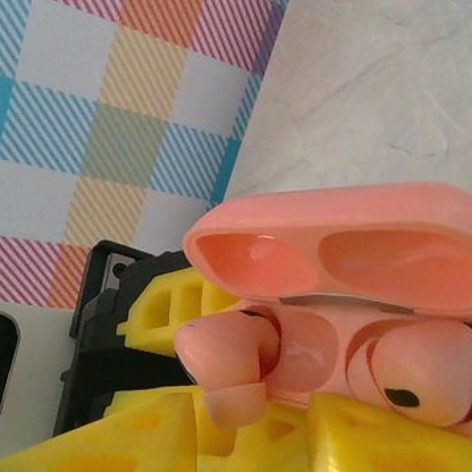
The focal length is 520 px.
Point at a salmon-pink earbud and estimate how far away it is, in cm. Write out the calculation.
Pixel: (427, 364)
Endpoints: (406, 414), (448, 320)
Size in pixels = √((448 - 406)² + (414 - 320)²) = 103 px
Real size ≈ 1.6 cm
Depth = focal length · real size / size in pixels = 520 · 1.6 / 103 = 8.1 cm
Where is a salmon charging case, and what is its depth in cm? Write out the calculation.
Pixel: (345, 265)
Endpoints: (358, 186), (372, 402)
Size in pixels = √((372 - 358)² + (402 - 186)²) = 216 px
Real size ≈ 3.5 cm
Depth = focal length · real size / size in pixels = 520 · 3.5 / 216 = 8.4 cm
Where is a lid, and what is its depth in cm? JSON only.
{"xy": [422, 247], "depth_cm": 7.9}
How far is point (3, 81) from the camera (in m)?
0.528
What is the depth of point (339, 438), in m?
0.072
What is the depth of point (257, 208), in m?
0.091
